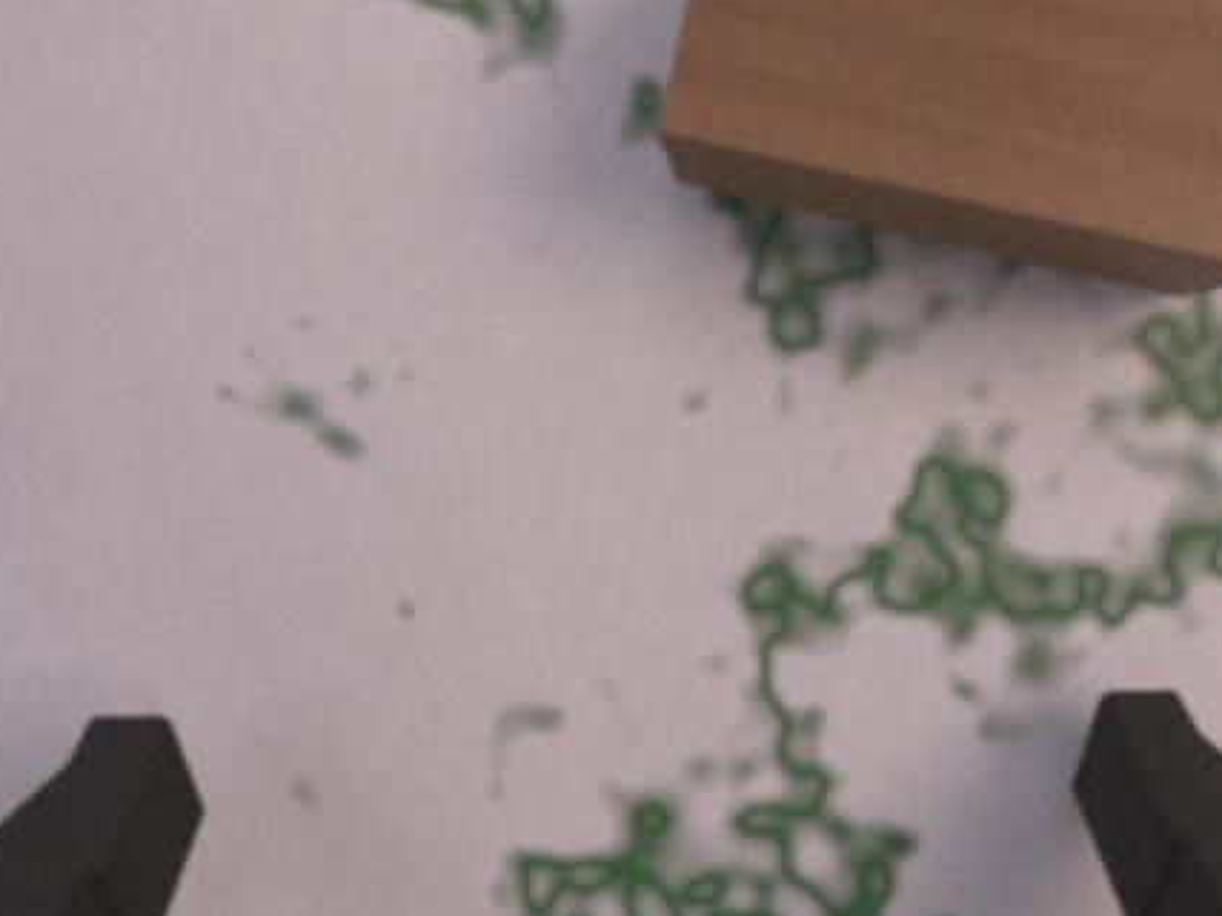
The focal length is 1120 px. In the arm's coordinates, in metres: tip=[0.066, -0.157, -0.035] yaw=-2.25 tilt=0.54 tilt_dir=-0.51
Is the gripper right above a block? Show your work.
Block: pixel (1025, 107)
Spot straight below the gripper: (650, 721)
Offset right in the image ≈ 0.039 m
Offset up in the image ≈ 0.069 m
Image right, in the arm's axes = (cos(yaw), sin(yaw)) = (cos(-2.25), sin(-2.25)) = (-0.628, -0.778)
Image up, in the arm's axes = (-sin(yaw), cos(yaw)) = (0.778, -0.628)
Move = offset right · image right + offset up · image up = 0.039 · (-0.628, -0.778) + 0.069 · (0.778, -0.628) = (0.029, -0.074) m
New position = tip + move = (0.066, -0.157) + (0.029, -0.074) = (0.095, -0.231) m
Length of the move = √(0.029² + (-0.074)²) = 0.079 m
Lined up (within 0.02 m)? 0.079 ≥ 0.02, so no
